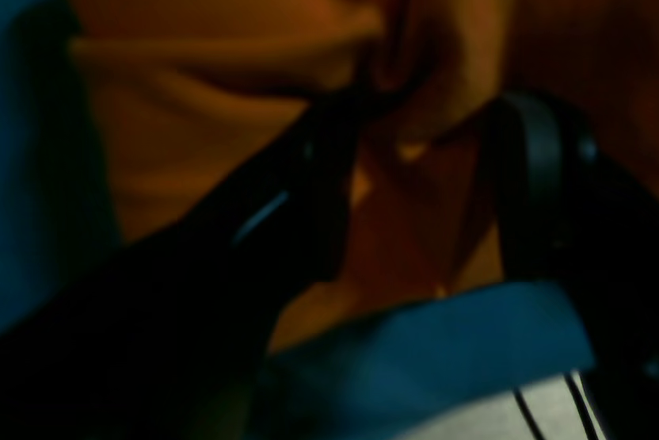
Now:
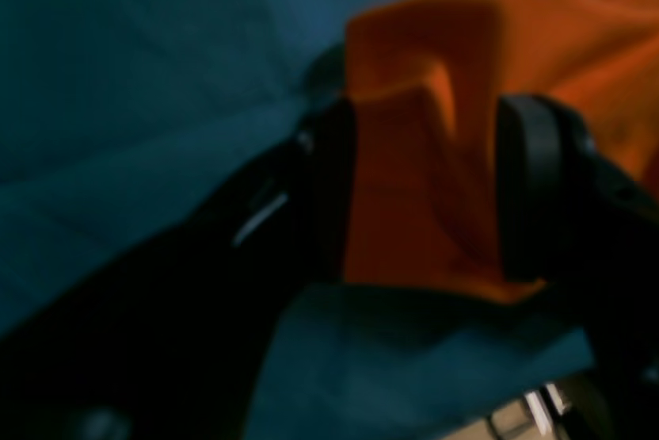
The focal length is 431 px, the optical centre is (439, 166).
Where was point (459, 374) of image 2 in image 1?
[483, 346]
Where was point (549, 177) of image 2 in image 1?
on the gripper
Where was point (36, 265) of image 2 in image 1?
out of view
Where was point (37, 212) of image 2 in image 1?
out of view
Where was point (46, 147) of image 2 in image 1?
out of view
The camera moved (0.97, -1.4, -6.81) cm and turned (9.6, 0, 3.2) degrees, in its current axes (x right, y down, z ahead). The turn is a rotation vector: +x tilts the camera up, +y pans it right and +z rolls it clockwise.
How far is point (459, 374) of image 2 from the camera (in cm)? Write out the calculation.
Match in image 1: (483, 346)
Lens distortion: small
Without the rotation = (483, 346) rotated by (-9.6, 0, -3.2) degrees = (500, 435)
Parallax in y = 435 − 374 = 61 px
Pixels from centre = 435 − 166 = 269 px
Depth = (focal length × move down − pixels from centre × move ahead) / parallax = (431 × (-1.4) − 269 × (-6.81)) / 61 = (-603.4 − (-1831.89)) / 61 = 1228.49 / 61 = 20.1 cm
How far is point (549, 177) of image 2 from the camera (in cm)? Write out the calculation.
Match in image 1: it moves with the camera, so can't triangulate
Depth ≈ 8.5 cm
